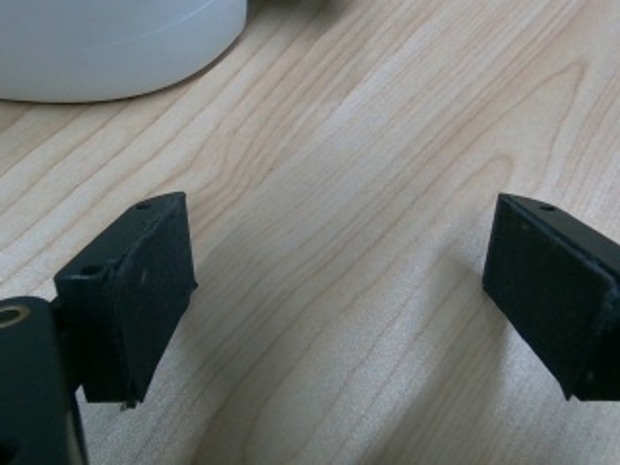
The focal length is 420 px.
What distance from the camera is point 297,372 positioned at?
3.76 inches

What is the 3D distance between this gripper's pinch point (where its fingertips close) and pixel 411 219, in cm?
1.8

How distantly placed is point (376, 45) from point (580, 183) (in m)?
0.075

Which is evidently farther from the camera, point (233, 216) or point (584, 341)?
point (233, 216)

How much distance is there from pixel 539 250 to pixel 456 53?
88mm

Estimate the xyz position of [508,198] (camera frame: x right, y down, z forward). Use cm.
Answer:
(4.1, -0.7, 8.7)

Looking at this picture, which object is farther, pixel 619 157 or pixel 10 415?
pixel 619 157

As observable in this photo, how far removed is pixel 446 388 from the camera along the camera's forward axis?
0.094 m

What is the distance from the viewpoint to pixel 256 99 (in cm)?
12.9

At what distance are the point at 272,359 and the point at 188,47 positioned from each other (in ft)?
0.294

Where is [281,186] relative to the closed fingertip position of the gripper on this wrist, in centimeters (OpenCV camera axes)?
(-1.8, -1.5, 0.5)

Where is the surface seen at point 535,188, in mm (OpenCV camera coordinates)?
(63, -12, 117)

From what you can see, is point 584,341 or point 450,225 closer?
point 584,341

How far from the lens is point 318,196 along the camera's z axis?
0.115m

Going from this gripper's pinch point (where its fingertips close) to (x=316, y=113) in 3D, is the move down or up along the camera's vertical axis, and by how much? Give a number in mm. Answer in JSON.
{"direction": "up", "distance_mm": 38}

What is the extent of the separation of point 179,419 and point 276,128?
81 millimetres

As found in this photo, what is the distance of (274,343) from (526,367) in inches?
2.30

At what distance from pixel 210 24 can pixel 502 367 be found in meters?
0.118

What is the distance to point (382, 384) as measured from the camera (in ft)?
0.310

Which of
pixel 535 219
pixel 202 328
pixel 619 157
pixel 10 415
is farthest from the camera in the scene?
pixel 619 157

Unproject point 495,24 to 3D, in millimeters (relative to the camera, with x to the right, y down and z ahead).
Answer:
(64, -72, 144)

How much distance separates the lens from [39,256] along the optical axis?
10.7cm

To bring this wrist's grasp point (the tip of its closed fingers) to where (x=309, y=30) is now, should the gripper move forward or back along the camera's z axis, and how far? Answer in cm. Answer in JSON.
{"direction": "forward", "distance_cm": 3.0}

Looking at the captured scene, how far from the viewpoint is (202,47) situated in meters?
0.123

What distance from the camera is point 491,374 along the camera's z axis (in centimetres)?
9.6

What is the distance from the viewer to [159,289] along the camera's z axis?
0.079 metres

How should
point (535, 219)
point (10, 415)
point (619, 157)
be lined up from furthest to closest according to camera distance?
point (619, 157) → point (535, 219) → point (10, 415)
